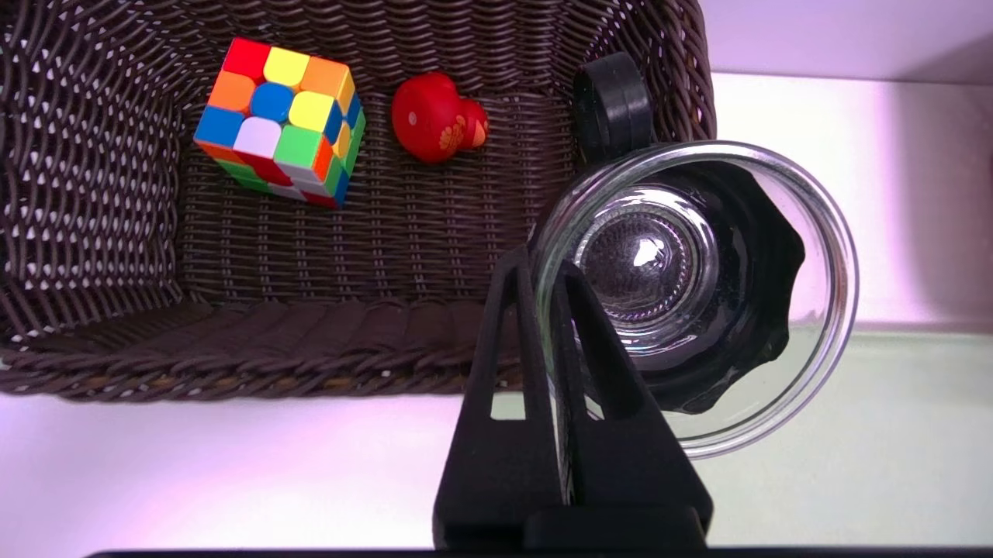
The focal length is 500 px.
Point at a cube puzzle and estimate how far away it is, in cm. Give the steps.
Position in the image: (281, 129)
Endpoints: (207, 103), (360, 142)
Apparent size = √((360 - 207)² + (142 - 103)²) = 158 px
Actual size ≈ 7.4 cm
Depth = focal length · actual size / apparent size = 500 · 7.4 / 158 = 23.4 cm
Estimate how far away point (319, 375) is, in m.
0.183
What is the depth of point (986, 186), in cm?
32.2
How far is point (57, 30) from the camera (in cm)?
21.2
